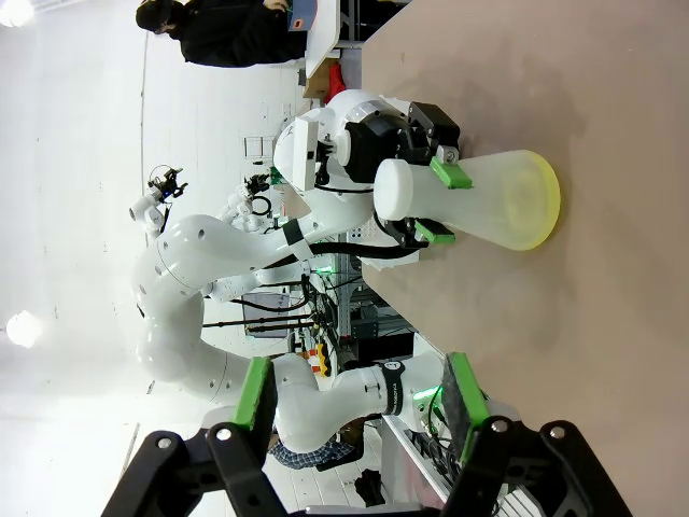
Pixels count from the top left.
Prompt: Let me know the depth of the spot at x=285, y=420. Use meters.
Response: 0.712m

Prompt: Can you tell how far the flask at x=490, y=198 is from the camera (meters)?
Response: 0.327m

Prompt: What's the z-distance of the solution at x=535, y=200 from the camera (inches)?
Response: 13.0in

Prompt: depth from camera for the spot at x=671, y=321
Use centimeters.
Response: 22.2cm

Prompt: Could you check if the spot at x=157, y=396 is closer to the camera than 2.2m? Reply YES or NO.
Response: NO

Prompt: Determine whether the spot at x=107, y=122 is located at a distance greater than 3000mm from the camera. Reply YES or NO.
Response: YES

